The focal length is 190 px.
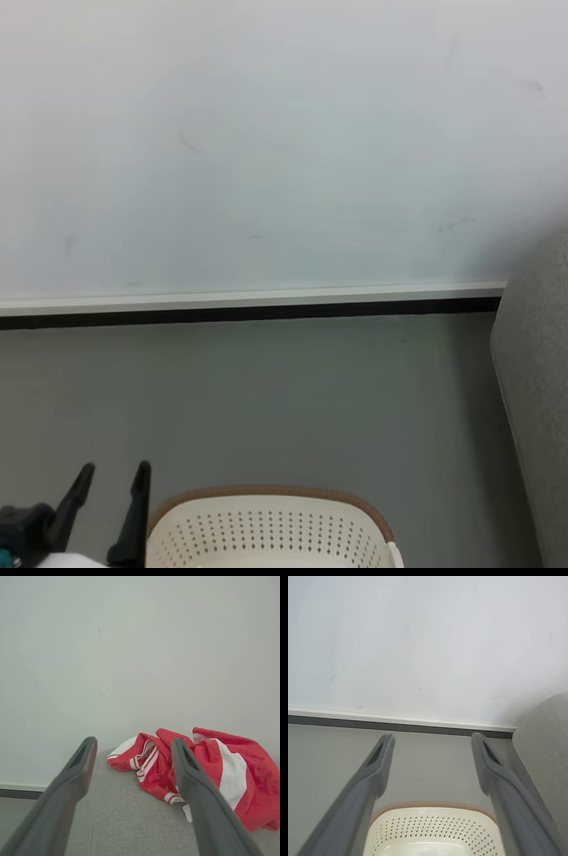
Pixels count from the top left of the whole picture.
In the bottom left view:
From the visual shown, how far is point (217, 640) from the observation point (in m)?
0.555

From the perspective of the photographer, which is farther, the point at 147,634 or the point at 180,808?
the point at 147,634

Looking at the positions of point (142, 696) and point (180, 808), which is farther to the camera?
point (142, 696)

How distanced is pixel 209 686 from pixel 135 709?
0.244 m

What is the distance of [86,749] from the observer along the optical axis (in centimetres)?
9.3

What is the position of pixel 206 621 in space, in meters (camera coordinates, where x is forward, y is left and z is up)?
(0.531, -0.181, 0.258)

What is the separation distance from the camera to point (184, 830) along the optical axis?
25.7cm

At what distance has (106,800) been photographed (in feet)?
1.026

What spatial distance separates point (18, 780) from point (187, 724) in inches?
24.21

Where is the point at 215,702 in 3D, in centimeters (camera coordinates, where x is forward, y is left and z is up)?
(62.7, -24.5, 4.5)

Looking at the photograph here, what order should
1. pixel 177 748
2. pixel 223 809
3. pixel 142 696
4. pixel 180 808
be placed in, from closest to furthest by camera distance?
pixel 223 809, pixel 177 748, pixel 180 808, pixel 142 696

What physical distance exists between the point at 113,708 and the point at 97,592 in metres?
0.299

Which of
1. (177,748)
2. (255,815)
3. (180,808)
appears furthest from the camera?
(180,808)

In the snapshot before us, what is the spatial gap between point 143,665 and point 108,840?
44.2 centimetres

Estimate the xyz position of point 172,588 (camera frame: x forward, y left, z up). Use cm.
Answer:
(49.0, -8.0, 31.9)

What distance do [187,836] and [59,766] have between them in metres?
0.509

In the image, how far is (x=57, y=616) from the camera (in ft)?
1.553

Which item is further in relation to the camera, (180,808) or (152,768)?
(152,768)

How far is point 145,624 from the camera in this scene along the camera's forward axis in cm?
51.1

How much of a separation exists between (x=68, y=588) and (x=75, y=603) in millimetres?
35

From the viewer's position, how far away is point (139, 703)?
589 mm

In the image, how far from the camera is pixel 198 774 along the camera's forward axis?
7.9 centimetres

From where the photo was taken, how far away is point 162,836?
0.811 feet
